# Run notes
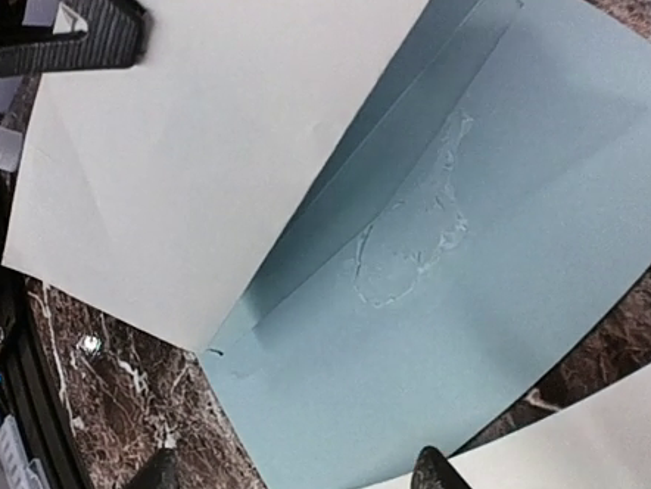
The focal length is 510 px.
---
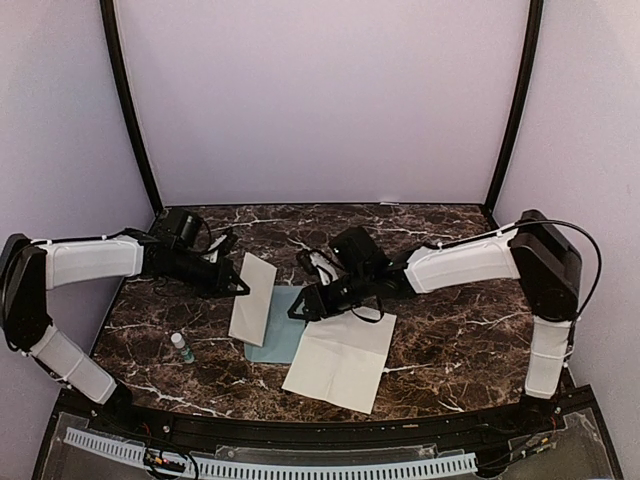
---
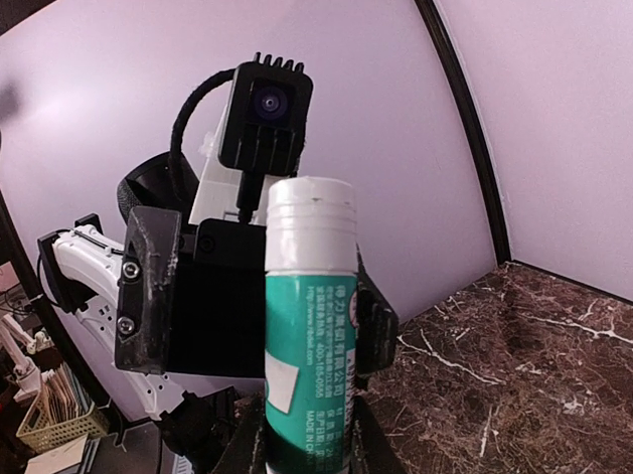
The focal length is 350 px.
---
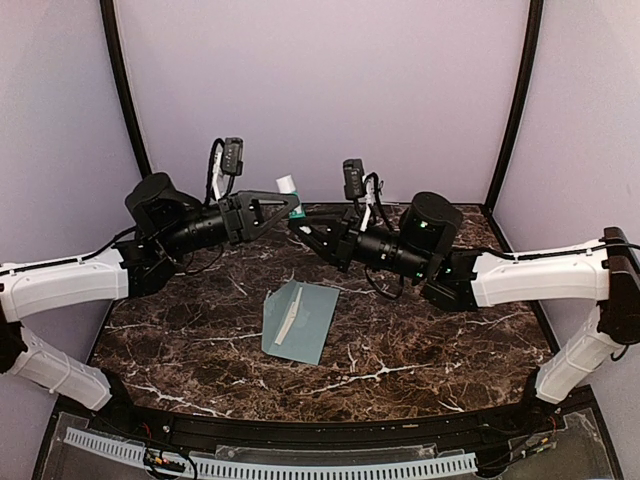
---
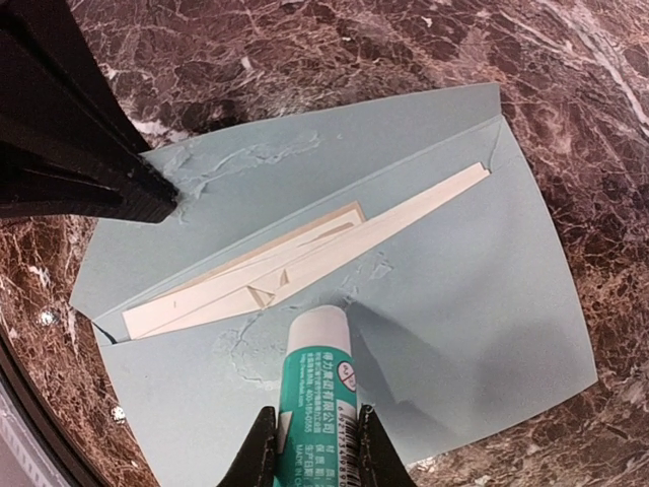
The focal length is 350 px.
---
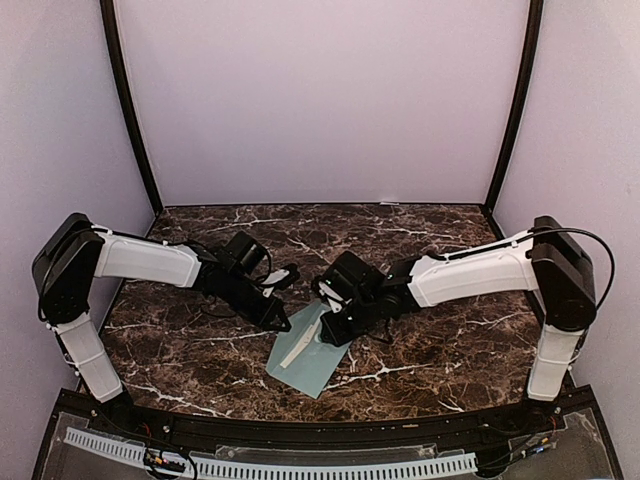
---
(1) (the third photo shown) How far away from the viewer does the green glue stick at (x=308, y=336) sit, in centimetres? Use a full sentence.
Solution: Looking through the camera, the green glue stick at (x=308, y=336) is about 7.8 centimetres away.
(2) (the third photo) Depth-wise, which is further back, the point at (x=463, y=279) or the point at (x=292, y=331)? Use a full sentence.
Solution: When the point at (x=463, y=279) and the point at (x=292, y=331) are compared by camera distance, the farther is the point at (x=463, y=279).
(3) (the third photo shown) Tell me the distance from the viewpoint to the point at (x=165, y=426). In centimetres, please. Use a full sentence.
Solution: Along the camera's viewing axis, the point at (x=165, y=426) is 40.4 centimetres out.
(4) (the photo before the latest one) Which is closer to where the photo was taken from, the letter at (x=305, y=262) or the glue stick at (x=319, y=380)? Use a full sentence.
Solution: From the camera's viewpoint, the closer of the letter at (x=305, y=262) and the glue stick at (x=319, y=380) is the glue stick.
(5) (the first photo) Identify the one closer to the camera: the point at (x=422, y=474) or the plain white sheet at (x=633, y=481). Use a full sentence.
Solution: Comparing the point at (x=422, y=474) and the plain white sheet at (x=633, y=481), the smaller distance from the camera belongs to the point at (x=422, y=474).
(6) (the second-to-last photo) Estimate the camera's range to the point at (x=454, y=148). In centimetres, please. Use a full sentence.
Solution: The point at (x=454, y=148) appears at a camera distance of 11.5 centimetres.
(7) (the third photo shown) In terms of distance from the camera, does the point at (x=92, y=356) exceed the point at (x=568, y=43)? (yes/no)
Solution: yes
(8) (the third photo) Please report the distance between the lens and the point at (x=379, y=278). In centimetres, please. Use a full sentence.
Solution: The distance from the camera to the point at (x=379, y=278) is 70.9 centimetres.
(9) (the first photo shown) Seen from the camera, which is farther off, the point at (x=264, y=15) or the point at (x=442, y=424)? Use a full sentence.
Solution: Measured from the camera, the farther of the point at (x=264, y=15) and the point at (x=442, y=424) is the point at (x=442, y=424).
